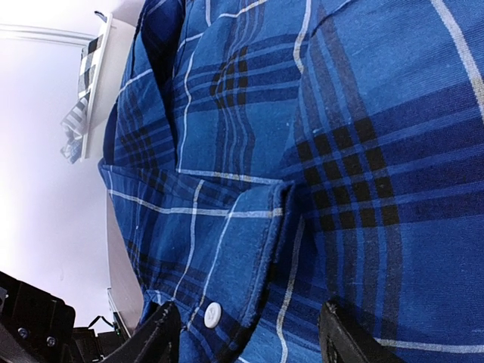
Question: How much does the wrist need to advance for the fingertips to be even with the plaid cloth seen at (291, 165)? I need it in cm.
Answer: approx. 3.7 cm

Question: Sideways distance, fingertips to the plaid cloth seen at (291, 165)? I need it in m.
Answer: right 0.017 m

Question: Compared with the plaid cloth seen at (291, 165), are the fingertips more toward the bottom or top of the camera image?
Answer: bottom

